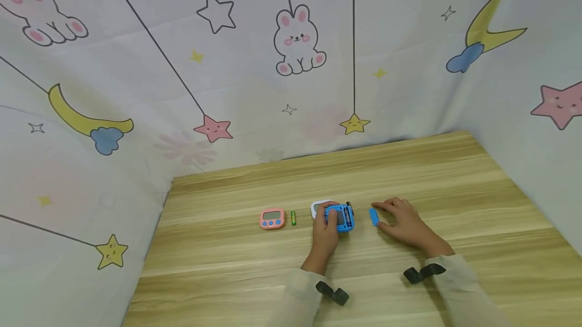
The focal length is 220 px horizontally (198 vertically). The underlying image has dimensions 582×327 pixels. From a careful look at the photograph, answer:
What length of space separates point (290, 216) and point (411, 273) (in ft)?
1.01

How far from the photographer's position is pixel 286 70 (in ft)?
1.66

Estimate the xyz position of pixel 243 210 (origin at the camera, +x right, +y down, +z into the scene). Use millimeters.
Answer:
(-150, 152, 649)

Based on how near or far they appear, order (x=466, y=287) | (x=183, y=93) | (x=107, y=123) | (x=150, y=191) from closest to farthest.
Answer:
(x=466, y=287), (x=183, y=93), (x=107, y=123), (x=150, y=191)

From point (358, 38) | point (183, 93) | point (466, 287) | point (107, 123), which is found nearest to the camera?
point (466, 287)

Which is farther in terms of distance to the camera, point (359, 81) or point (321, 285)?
point (359, 81)

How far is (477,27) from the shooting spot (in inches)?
18.23

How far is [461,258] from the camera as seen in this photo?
432mm

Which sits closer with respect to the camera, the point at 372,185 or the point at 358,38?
the point at 358,38

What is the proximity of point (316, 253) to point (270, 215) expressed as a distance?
0.18 m

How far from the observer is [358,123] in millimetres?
674

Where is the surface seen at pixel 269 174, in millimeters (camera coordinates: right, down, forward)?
(-83, 41, 720)

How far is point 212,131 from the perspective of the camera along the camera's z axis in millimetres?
622

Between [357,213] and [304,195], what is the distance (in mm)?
156

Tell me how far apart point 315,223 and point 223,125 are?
1.243 feet

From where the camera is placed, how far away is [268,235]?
1.953 ft

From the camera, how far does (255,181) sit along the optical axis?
71.0cm

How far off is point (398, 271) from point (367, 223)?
0.13 meters

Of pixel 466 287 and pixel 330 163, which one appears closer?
pixel 466 287

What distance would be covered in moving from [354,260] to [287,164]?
367 millimetres

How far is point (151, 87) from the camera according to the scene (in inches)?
20.09

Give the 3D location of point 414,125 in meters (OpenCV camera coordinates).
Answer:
(0.370, -0.130, 0.686)

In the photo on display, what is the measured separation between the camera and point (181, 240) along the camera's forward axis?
623 mm
